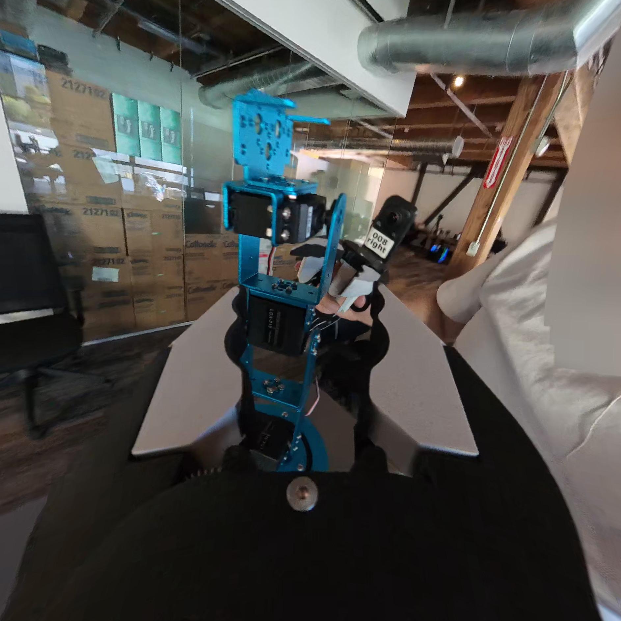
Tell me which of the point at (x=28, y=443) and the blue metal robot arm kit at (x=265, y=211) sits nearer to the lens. the blue metal robot arm kit at (x=265, y=211)
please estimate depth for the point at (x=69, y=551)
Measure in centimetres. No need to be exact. 5 centimetres
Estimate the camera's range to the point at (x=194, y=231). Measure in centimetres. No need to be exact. 229 centimetres
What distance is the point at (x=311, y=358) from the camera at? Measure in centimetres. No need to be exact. 19 centimetres
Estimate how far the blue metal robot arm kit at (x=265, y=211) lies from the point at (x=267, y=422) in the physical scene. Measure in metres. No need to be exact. 0.19 metres
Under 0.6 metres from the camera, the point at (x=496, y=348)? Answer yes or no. yes
